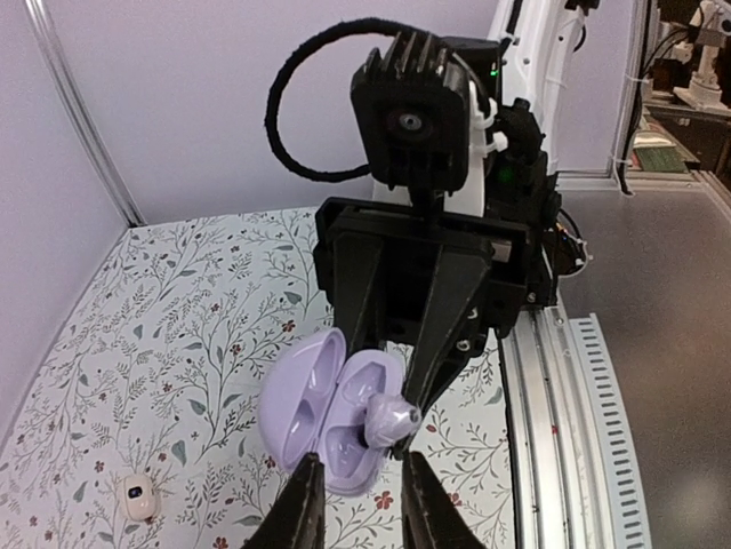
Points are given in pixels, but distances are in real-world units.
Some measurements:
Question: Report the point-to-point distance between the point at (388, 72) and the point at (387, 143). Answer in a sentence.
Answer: In the real scene, the point at (388, 72) and the point at (387, 143) are separated by 0.027 m, point to point.

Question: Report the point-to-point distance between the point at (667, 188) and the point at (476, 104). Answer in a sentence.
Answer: In the real scene, the point at (667, 188) and the point at (476, 104) are separated by 0.712 m, point to point.

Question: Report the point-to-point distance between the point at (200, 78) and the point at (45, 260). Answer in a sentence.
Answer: In the real scene, the point at (200, 78) and the point at (45, 260) are separated by 0.432 m, point to point.

